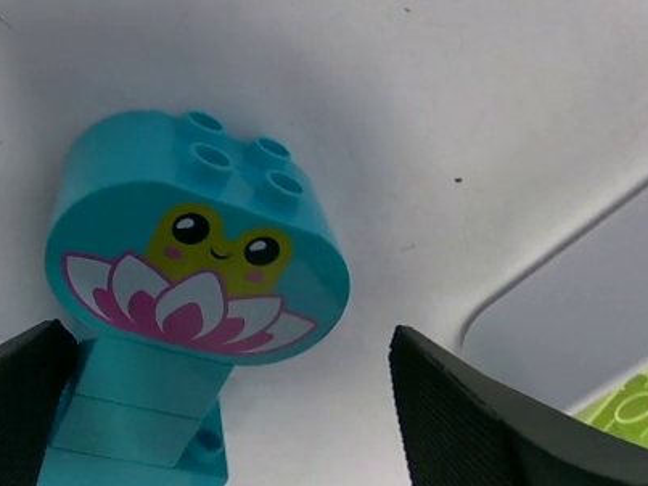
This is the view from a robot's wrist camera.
Drag the teal lego near (193,255) horizontally toward the nearest side edge of the frame. Which of its sides is at the back, left or right?
Right.

Hooking the teal lego near (193,255) and towing it rightward across the picture would take it which way, away from the centre or toward the centre?
Toward the centre.

